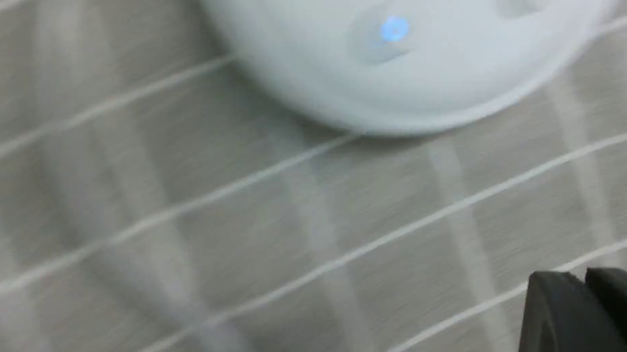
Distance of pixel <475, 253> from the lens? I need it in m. 0.220 m
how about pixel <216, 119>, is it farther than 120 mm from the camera Yes
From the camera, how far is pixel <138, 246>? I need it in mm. 202 mm
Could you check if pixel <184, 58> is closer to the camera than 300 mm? Yes
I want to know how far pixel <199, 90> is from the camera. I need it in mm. 197 mm
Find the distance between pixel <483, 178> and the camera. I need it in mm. 216 mm
